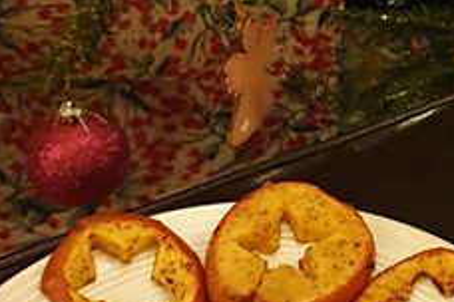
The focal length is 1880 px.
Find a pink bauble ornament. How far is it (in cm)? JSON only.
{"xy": [76, 157], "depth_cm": 88.8}
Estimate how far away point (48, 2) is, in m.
0.929
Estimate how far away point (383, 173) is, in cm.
80.8
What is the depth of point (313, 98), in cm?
98.6
